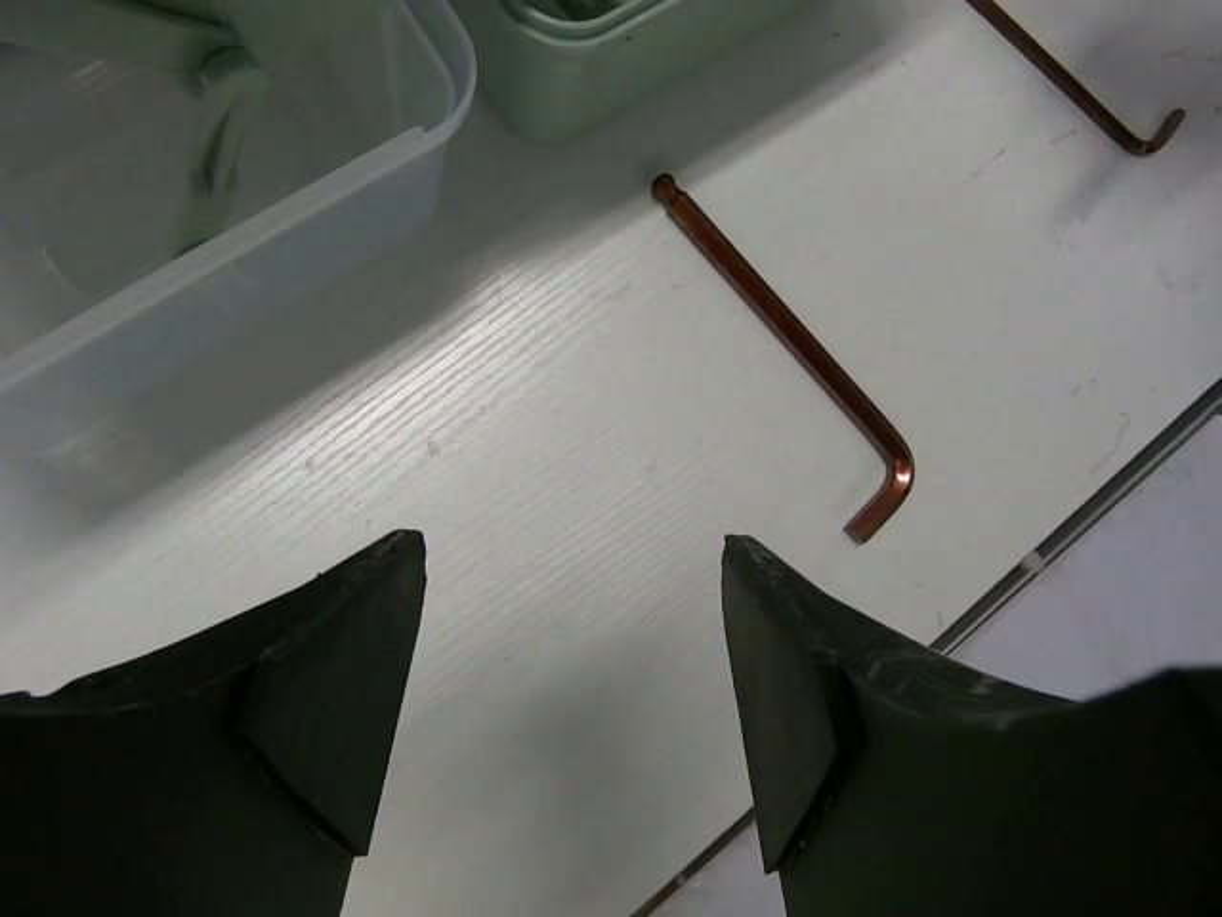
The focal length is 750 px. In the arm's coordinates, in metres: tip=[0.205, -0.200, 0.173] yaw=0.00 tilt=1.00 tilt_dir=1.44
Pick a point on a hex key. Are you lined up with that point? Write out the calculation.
Hex key: pixel (684, 211)
Going straight down, the gripper lands at: (509, 545)
Error right in the image ≈ 0.072 m
Error up in the image ≈ 0.143 m
Image right, in the arm's axes = (cos(yaw), sin(yaw)) = (cos(0.00), sin(0.00)) = (1.000, 0.000)
Image up, in the arm's axes = (-sin(yaw), cos(yaw)) = (0.000, 1.000)
Move = error right × image right + error up × image up = 0.072 × (1.000, 0.000) + 0.143 × (0.000, 1.000) = (0.072, 0.143) m
Target = tip + move = (0.205, -0.200) + (0.072, 0.143) = (0.277, -0.057) m
Length of the move = √(0.072² + 0.143²) = 0.160 m
Lined up (within 0.02 m)? 0.160 ≥ 0.02, so no
